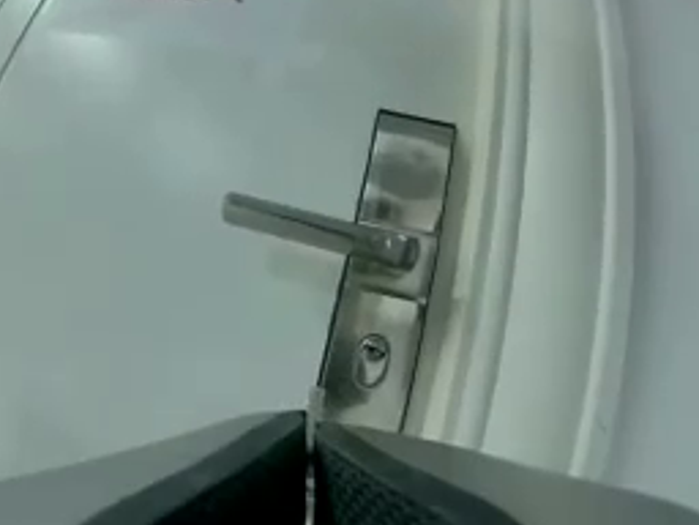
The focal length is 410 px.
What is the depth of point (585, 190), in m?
0.284
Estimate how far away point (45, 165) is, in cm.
35.6
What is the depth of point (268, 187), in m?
0.345
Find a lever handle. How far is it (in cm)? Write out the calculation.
Location: (356, 239)
Edges: (225, 204), (415, 254)
Span in the image = √((415 − 225)² + (254 − 204)²) = 196 px
Actual span ≈ 13.3 cm
Distance from the camera = focal length × actual span ÷ span in the image = 410 × 13.3 ÷ 196 = 27.8 cm
